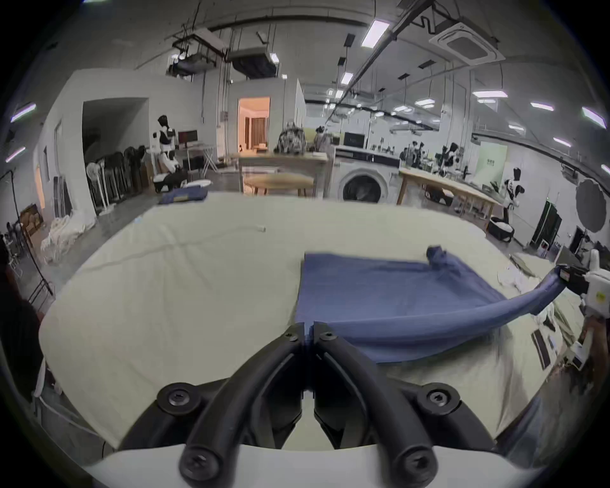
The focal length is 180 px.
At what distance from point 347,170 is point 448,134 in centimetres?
623.1

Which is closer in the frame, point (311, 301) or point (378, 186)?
point (311, 301)

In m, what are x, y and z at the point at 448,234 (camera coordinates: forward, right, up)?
(0.749, 0.742, 0.049)

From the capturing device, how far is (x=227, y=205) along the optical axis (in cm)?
79.9

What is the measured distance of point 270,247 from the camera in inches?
21.51

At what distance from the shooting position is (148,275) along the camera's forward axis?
368 mm

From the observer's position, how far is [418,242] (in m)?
0.657

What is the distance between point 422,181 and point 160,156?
13.778 feet

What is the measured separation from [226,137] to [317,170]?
542.4 centimetres

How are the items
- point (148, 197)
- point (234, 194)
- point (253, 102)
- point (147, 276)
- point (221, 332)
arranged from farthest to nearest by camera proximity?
point (253, 102) > point (148, 197) > point (234, 194) > point (147, 276) > point (221, 332)

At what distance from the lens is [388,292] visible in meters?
0.421

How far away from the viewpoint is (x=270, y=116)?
16.399 feet

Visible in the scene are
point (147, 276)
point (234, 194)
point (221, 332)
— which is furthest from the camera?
point (234, 194)

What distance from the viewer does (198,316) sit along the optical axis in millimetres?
312

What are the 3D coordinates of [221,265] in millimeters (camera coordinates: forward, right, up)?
(449, -224, -56)

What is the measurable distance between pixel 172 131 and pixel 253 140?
12.117 feet

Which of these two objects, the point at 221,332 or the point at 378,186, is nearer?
the point at 221,332

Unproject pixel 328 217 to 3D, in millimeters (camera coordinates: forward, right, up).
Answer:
(778, 102, 117)

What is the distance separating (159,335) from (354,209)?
2.986ft

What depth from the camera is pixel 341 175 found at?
1414mm

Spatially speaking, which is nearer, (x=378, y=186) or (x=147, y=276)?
(x=147, y=276)

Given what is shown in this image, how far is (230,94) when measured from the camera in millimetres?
4424

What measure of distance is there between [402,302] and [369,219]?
1.623 ft
